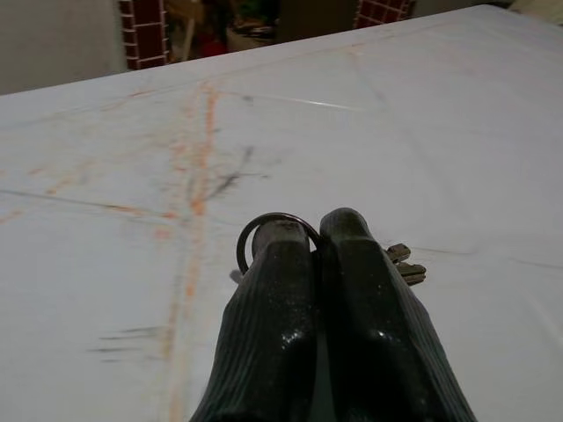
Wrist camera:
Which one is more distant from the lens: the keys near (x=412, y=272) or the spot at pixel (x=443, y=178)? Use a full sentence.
Of the pair the keys near (x=412, y=272) and the spot at pixel (x=443, y=178), the one farther out is the spot at pixel (x=443, y=178).

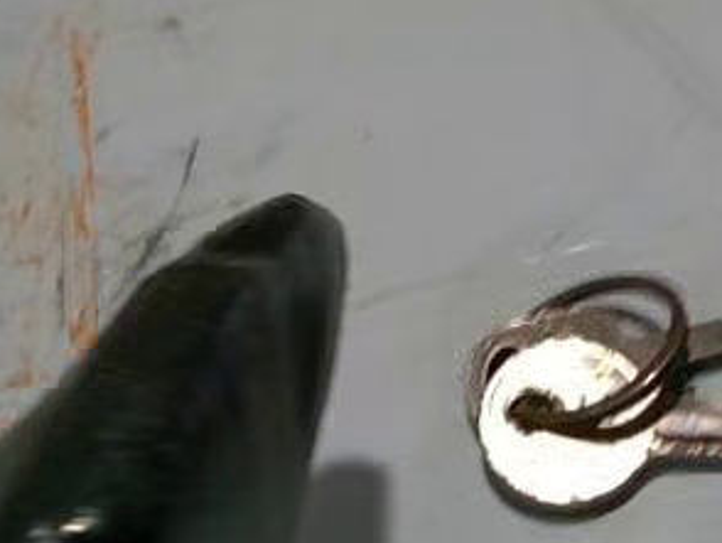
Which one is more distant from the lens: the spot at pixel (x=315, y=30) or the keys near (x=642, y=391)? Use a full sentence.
Of the pair the spot at pixel (x=315, y=30) and the keys near (x=642, y=391), the one farther out is the spot at pixel (x=315, y=30).

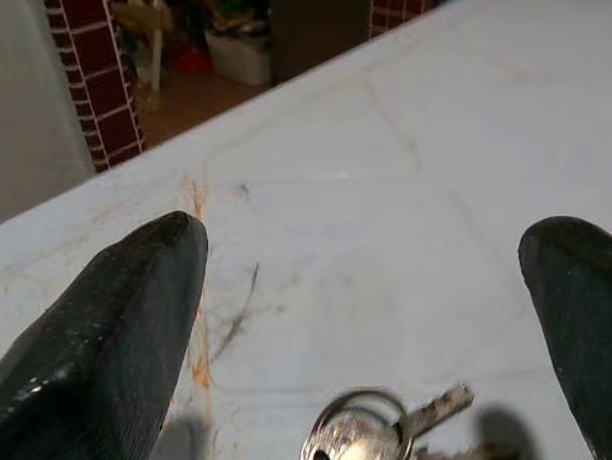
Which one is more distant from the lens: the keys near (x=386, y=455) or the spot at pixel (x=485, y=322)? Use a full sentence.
Of the pair the keys near (x=386, y=455) and the spot at pixel (x=485, y=322), the one farther out is the spot at pixel (x=485, y=322).

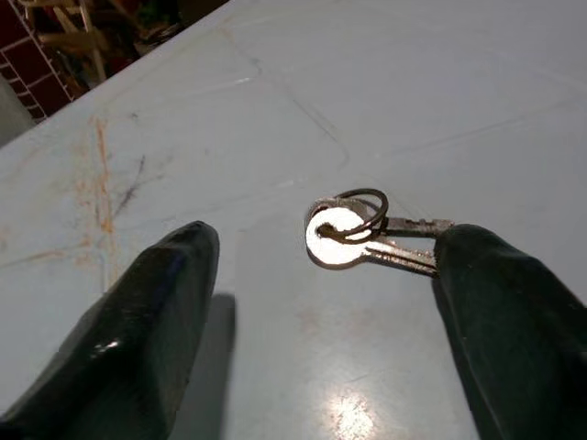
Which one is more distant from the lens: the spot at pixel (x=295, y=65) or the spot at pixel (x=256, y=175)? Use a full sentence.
Of the pair the spot at pixel (x=295, y=65) and the spot at pixel (x=256, y=175), the one farther out is the spot at pixel (x=295, y=65).

